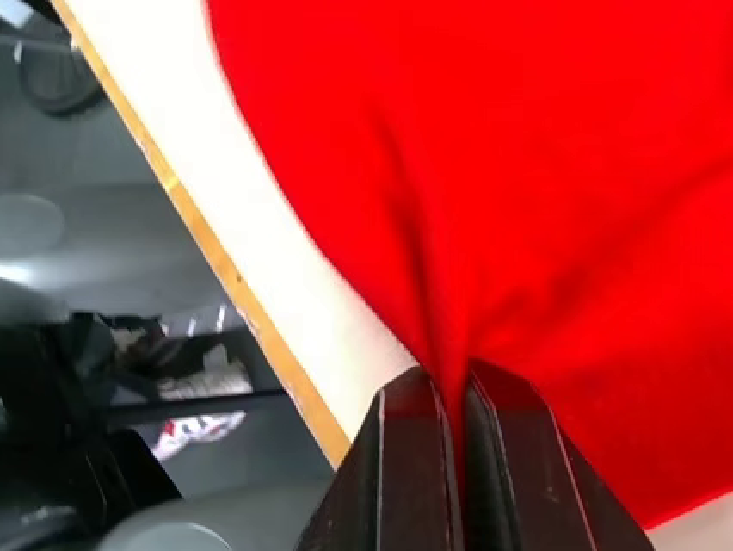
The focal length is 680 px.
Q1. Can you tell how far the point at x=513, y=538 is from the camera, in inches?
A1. around 2.3 in

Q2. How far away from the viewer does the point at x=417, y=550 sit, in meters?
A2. around 0.059 m

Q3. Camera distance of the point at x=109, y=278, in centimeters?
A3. around 44.5 cm

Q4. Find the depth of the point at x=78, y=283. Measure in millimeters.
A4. around 432 mm

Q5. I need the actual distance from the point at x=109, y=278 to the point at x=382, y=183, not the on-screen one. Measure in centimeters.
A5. around 37.0 cm

